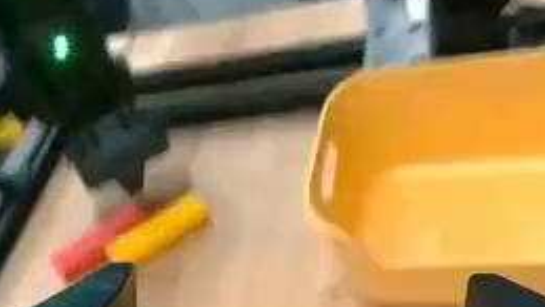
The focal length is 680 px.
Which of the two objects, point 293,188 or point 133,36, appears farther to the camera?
point 133,36

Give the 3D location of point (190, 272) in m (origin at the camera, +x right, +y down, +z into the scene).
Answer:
(-0.056, 0.082, 0.463)

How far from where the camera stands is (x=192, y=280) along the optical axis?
1.500 ft

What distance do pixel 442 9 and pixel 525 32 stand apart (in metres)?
0.07

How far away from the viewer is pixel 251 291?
43.5cm

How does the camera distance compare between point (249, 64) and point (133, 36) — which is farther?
point (133, 36)

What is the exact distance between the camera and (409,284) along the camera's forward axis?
14.58 inches

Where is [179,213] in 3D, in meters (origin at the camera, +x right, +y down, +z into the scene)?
(-0.067, 0.043, 0.487)

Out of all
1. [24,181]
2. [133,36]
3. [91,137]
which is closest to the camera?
[91,137]

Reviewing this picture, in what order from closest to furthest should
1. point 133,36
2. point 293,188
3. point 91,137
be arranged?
point 91,137 → point 293,188 → point 133,36

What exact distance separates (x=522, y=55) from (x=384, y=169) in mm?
118

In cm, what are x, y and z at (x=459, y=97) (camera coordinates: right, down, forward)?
(11.8, -3.5, 43.7)

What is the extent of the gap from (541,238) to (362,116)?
0.436 feet

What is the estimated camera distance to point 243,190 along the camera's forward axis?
1.682ft

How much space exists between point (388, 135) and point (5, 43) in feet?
0.81

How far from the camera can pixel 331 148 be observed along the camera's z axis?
1.391 ft

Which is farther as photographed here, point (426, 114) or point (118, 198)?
point (118, 198)

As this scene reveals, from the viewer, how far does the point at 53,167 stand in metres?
0.60

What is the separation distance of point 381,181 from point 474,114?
0.08 metres

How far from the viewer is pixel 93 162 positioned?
412 mm

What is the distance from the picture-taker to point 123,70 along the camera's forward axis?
42.8 centimetres

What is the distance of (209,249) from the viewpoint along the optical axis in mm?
475

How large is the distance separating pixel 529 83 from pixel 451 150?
2.71 inches
